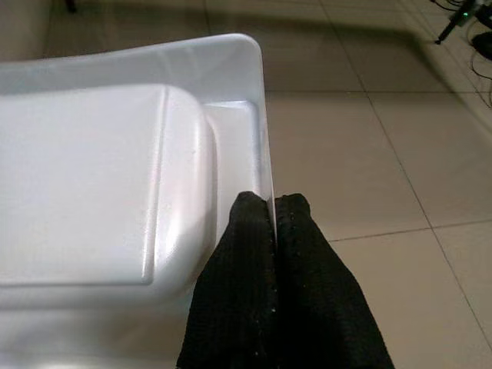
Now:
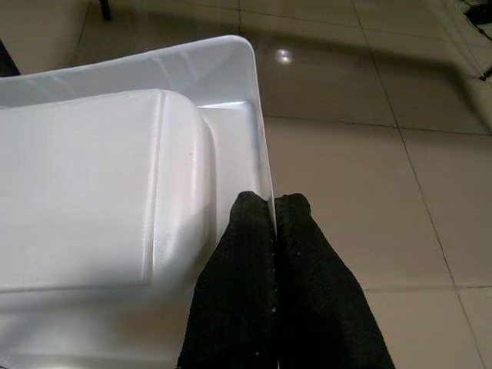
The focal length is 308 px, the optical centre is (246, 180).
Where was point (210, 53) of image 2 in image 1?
moved
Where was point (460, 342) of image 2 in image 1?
[440, 276]
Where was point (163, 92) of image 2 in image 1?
moved
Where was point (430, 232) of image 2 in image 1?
[404, 183]
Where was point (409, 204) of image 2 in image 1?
[382, 159]
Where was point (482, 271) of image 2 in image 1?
[454, 213]
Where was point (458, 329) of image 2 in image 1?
[438, 265]
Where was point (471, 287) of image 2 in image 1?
[446, 228]
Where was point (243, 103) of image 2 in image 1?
moved
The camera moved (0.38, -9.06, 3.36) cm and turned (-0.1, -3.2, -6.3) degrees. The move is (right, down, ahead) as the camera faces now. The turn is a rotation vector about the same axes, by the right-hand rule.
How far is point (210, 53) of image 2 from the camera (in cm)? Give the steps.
Match in image 1: it moved, so can't triangulate
Estimated depth ≈ 13.3 cm
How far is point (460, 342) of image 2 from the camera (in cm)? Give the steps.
Match in image 1: (440, 276)
Lens distortion: small
With the camera's turn undone = (440, 276) rotated by (0.1, 3.2, 6.3) degrees = (452, 301)
Disparity in y = 301 − 342 = -41 px
Pixels from centre = 301 − 180 = 121 px
Depth = (focal length × move down − pixels from centre × move ahead) / disparity = (308 × (-9.06) − 121 × 3.36) / (-41) = (-2790.48 − 406.56) / (-41) = -3197.04 / (-41) = 78.0 cm
